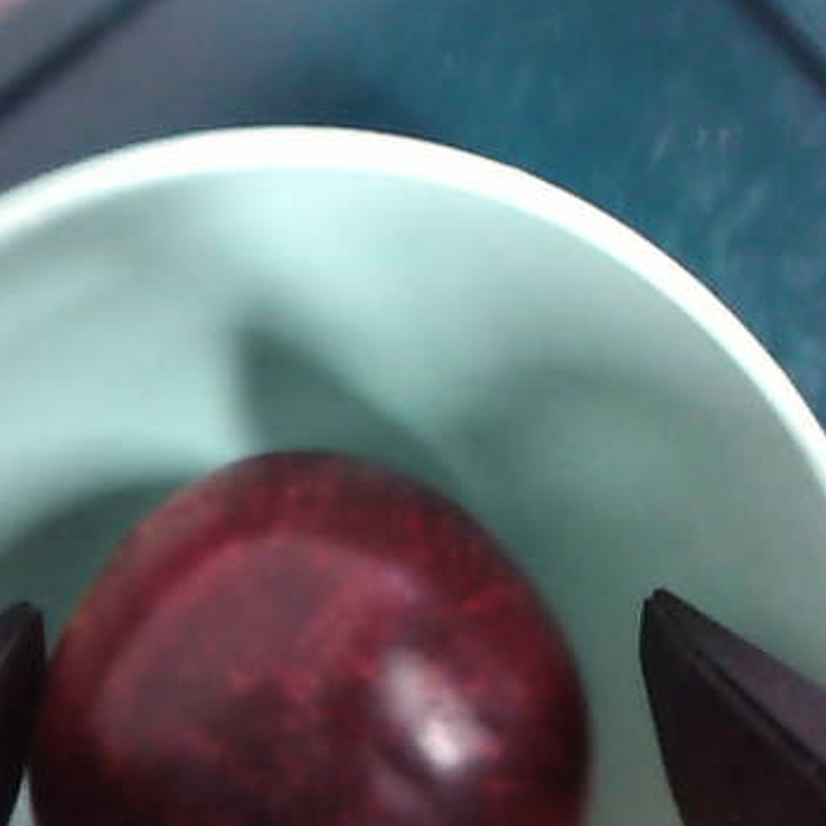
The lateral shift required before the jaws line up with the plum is 0.4 cm to the left.
